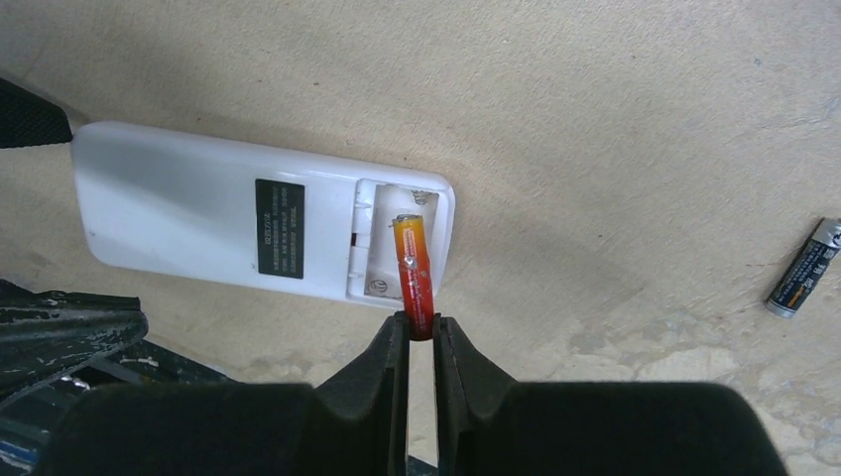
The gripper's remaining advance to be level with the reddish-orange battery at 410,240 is 1.5 cm.
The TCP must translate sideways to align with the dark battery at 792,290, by 14.8 cm to the right.
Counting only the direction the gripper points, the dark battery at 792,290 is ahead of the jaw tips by 2.0 cm.
